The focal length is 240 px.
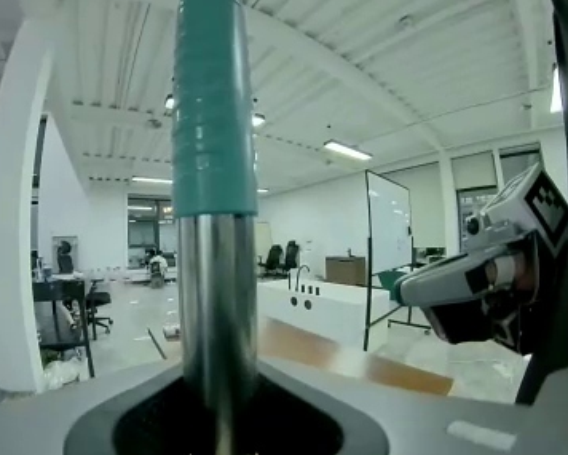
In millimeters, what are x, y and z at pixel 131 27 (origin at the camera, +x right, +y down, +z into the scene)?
(-1102, -1663, 1362)

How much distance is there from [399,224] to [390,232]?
317 millimetres

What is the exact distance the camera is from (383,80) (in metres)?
2.56

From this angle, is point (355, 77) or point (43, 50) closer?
point (43, 50)

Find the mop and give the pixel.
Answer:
(217, 318)

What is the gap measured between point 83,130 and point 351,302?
414.2cm

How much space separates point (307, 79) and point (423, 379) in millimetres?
2807

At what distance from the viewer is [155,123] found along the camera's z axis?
2355 mm

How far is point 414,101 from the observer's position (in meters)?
2.99

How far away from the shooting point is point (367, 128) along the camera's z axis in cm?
382.4

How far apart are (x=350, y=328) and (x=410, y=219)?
1.52 metres

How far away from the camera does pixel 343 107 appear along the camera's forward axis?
10.412ft

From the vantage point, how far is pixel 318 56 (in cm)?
193.7

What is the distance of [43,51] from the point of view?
801 millimetres

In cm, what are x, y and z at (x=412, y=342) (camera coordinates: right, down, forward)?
(149.3, 124.3, 251.3)

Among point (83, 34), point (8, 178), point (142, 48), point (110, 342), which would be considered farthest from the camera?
point (110, 342)

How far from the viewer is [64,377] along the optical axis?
0.87 meters

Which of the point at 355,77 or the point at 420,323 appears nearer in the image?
the point at 355,77
